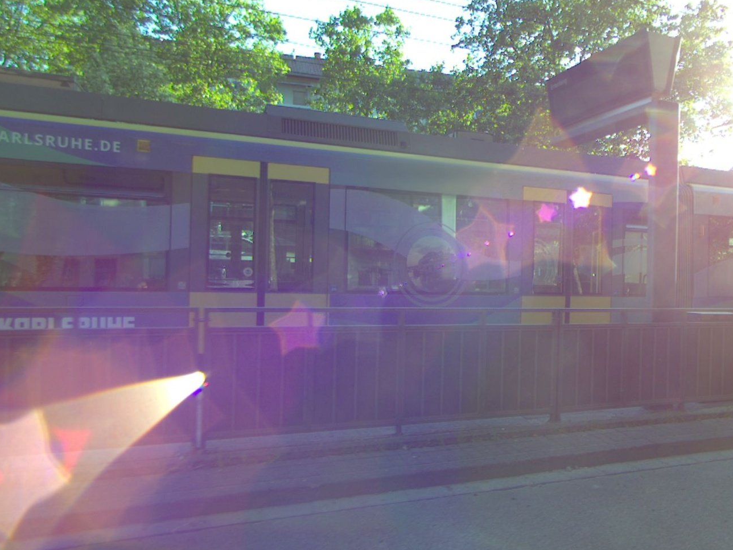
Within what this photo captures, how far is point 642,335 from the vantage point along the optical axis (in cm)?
491

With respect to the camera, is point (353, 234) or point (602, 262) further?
point (602, 262)

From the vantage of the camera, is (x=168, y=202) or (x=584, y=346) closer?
(x=584, y=346)

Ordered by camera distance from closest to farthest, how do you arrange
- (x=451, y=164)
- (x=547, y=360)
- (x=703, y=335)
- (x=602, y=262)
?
1. (x=547, y=360)
2. (x=703, y=335)
3. (x=451, y=164)
4. (x=602, y=262)

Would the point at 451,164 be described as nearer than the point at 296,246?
No

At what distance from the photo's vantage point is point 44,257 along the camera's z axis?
20.3ft

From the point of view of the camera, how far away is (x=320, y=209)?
22.3 feet

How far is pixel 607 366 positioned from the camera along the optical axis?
486cm

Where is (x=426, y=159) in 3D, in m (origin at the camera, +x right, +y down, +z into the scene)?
(0.78, -1.42, 7.13)

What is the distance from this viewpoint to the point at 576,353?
475cm

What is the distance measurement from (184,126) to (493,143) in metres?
3.97

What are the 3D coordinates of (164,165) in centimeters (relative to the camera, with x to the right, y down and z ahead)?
(-216, -113, 631)

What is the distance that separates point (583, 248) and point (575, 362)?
352 centimetres

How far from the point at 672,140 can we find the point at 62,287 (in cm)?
617

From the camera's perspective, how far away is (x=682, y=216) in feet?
27.4

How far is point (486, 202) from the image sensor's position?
7367 millimetres

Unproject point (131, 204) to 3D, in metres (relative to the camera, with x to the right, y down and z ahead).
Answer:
(-2.46, -0.72, 6.21)

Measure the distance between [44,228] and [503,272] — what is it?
532 centimetres

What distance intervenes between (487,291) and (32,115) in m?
5.45

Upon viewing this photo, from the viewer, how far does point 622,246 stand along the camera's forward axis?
26.3 ft

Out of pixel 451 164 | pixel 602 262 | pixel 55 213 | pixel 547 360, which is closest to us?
pixel 547 360

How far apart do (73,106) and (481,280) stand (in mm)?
5065

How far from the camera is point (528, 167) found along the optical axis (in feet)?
24.8
